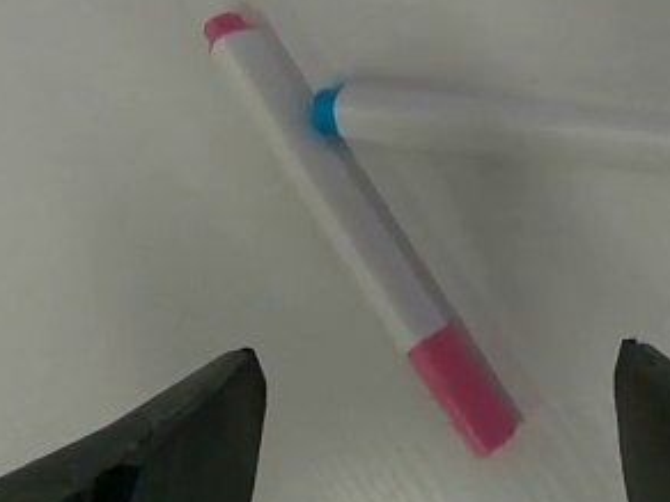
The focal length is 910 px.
Looking at the marker at column 253, row 60, how wide is it?
about 1.5 centimeters
What's your best estimate of how long the marker at column 253, row 60 is?
about 12.2 centimeters
